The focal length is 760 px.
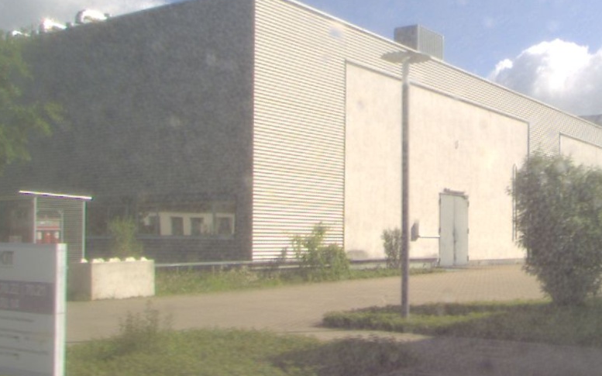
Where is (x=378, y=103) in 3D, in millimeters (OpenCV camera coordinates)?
(2975, -3081, 28849)

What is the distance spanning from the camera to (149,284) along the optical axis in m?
17.7

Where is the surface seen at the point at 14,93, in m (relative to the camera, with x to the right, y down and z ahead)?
(-5.51, -1.77, 16.12)

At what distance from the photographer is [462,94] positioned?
111 feet

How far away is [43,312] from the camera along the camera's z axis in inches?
239

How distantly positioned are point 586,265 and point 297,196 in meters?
13.3

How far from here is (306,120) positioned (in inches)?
1006

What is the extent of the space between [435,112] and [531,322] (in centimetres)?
2188

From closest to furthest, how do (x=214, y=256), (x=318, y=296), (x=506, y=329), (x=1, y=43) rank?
(x=506, y=329) < (x=1, y=43) < (x=318, y=296) < (x=214, y=256)

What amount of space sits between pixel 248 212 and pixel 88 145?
8304 millimetres

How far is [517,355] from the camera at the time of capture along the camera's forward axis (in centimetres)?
878

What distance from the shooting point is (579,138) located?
45165mm

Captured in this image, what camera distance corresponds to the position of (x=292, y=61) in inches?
987

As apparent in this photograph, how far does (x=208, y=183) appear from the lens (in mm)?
24979

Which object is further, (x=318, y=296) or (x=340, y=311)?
(x=318, y=296)

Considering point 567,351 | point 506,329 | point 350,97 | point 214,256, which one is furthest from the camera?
point 350,97

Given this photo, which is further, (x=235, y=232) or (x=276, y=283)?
(x=235, y=232)

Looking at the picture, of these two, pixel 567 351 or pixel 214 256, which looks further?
pixel 214 256

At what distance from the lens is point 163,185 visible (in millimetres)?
26366

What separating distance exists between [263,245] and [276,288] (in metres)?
4.11

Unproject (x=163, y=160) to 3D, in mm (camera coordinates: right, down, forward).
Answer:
(-4452, -874, 26469)

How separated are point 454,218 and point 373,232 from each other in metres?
6.17

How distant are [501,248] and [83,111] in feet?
65.3
